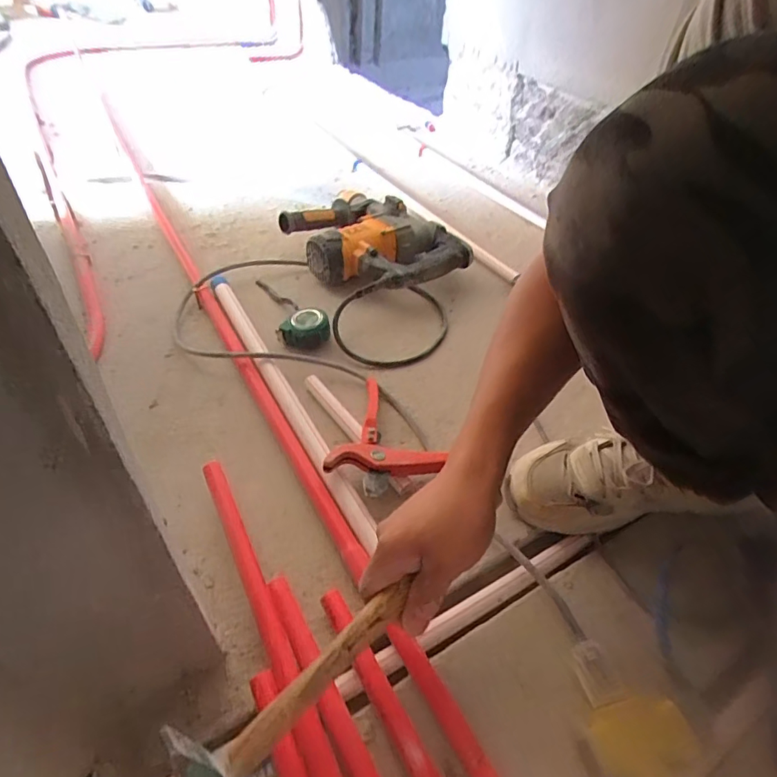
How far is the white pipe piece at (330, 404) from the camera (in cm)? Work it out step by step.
Edges: (305, 378), (360, 437)
True span: about 10.5 cm
Span in the image = sqrt((360 - 305)^2 + (437 - 378)^2) = 81 px
Focal length: about 500 px
Depth = focal length * true span / span in the image = 500 * 10.5 / 81 = 64.8 cm
